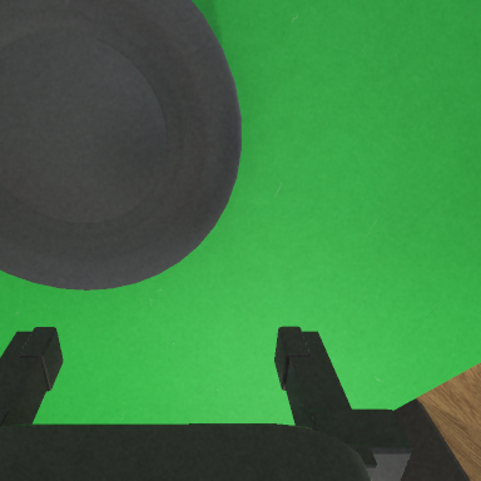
The lateral shift required before the jaws line up with the plate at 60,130 is 0.060 meters left.
If you compare the point at 405,142 and the point at 186,186, the one nearest the gripper jaws is the point at 186,186.
To point right at the plate, the image-frame shift for the gripper is up.
